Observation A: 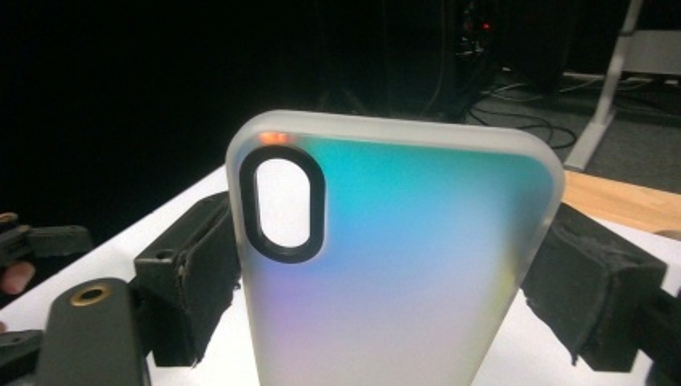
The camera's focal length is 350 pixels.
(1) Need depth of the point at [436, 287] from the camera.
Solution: 0.085 m.
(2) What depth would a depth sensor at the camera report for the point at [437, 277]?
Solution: 0.083 m.
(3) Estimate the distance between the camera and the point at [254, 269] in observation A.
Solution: 0.086 m.
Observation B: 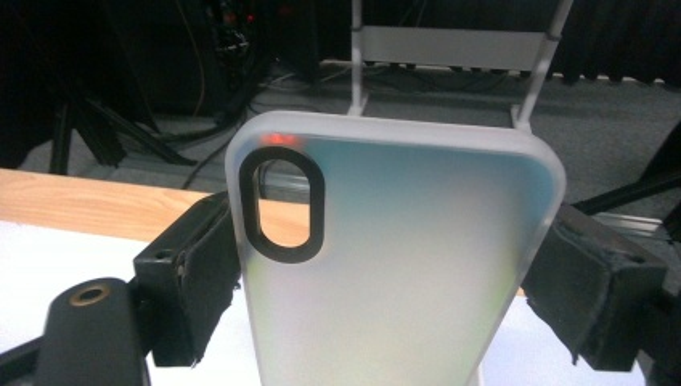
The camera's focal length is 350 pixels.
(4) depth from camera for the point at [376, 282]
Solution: 0.085 m.
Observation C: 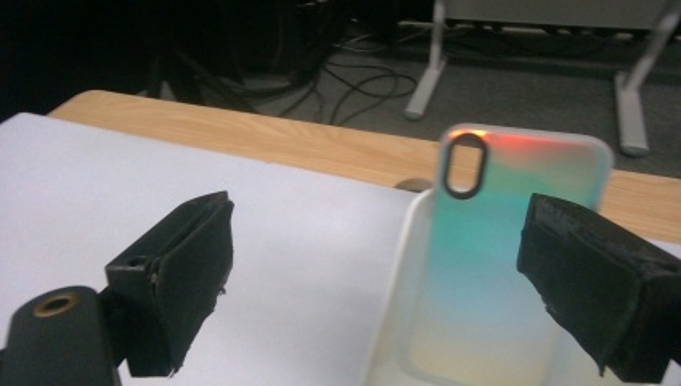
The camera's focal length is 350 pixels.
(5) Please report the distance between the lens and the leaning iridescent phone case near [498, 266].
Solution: 0.176 m.
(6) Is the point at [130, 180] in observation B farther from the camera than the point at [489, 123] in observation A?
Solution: Nope.
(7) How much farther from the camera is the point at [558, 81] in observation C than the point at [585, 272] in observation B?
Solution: 1.430 m.
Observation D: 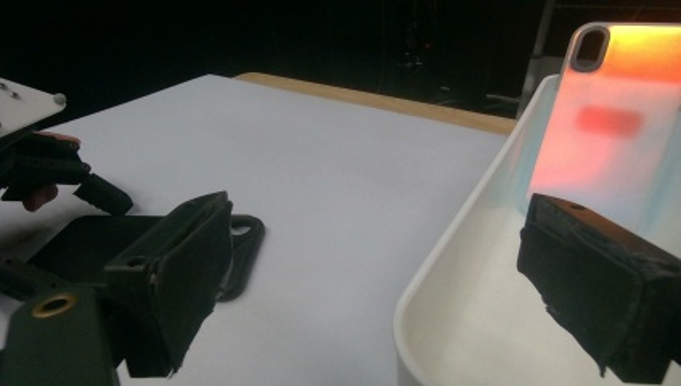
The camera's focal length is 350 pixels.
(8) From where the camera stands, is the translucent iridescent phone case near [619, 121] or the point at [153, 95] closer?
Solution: The translucent iridescent phone case near [619, 121].
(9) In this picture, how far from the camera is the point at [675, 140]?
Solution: 0.239 m.
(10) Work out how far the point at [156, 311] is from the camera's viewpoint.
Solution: 0.062 m.
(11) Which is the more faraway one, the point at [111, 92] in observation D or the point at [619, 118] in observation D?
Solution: The point at [111, 92] in observation D.
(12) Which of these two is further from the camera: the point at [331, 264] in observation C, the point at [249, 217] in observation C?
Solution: The point at [249, 217] in observation C.
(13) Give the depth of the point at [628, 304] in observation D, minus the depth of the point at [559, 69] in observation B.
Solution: -1.778 m.
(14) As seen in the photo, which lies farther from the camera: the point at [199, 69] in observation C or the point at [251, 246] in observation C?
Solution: The point at [199, 69] in observation C.
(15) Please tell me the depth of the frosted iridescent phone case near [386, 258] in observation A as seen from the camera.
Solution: 0.081 m.
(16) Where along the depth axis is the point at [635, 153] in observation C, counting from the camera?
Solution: 1.166 m.
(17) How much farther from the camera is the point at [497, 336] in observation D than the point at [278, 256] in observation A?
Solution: 0.110 m.
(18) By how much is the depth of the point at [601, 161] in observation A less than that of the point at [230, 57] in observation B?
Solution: 0.246 m.
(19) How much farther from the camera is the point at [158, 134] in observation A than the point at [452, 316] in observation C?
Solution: 0.820 m.
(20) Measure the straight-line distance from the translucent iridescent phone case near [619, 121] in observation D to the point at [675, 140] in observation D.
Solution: 0.035 m.
